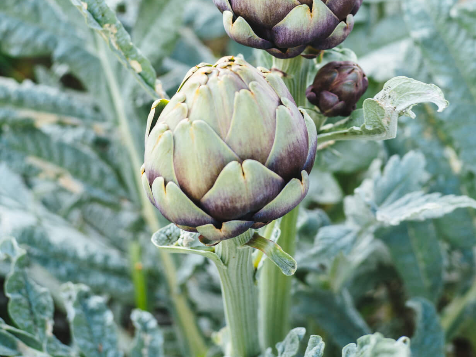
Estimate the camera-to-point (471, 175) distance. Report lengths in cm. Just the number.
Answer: 83
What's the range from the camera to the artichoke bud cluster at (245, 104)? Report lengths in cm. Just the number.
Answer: 55
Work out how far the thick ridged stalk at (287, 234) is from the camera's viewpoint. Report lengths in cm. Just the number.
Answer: 68
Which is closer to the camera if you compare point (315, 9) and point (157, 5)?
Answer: point (315, 9)
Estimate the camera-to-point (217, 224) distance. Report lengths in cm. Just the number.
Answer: 56
